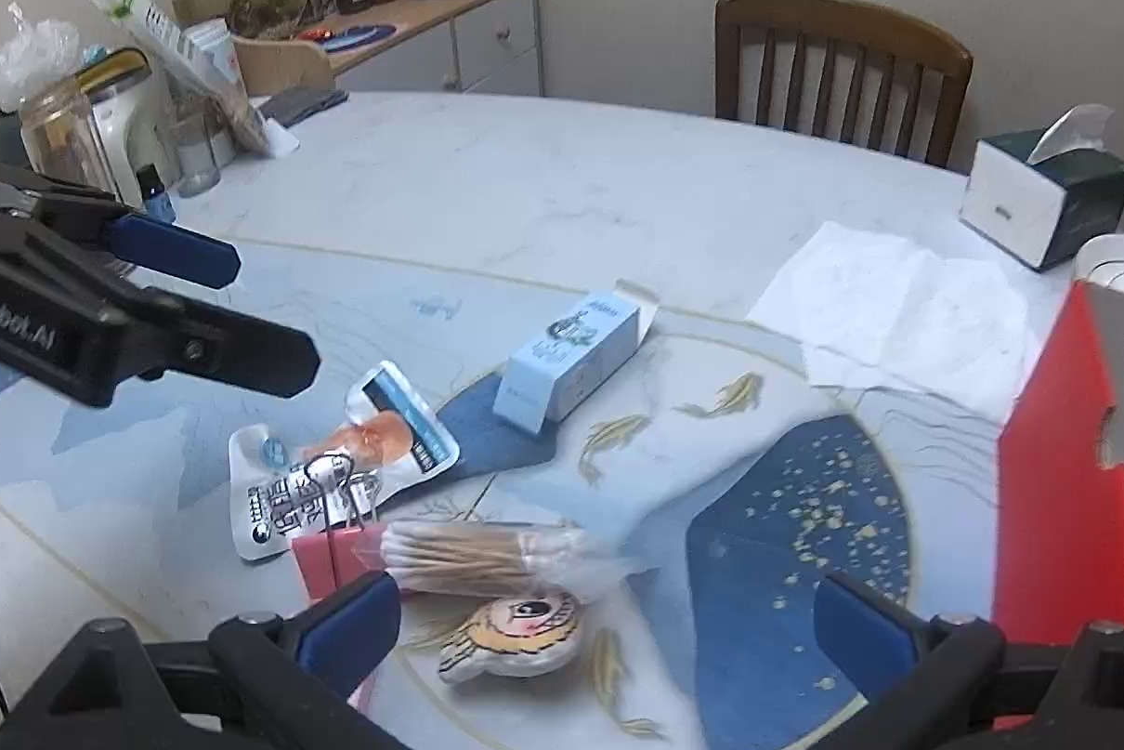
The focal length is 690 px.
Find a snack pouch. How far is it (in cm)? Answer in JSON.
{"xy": [347, 463], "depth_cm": 30.9}
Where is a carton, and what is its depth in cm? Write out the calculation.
Pixel: (575, 365)
Edges: (503, 418), (632, 300)
Span in pixels = √((632 - 503)² + (418 - 300)²) = 175 px
True span ≈ 9.1 cm
Distance = focal length · true span / span in pixels = 690 · 9.1 / 175 = 35.9 cm
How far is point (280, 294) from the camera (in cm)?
43.3
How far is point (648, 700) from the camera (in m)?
0.24
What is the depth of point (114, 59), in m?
0.53
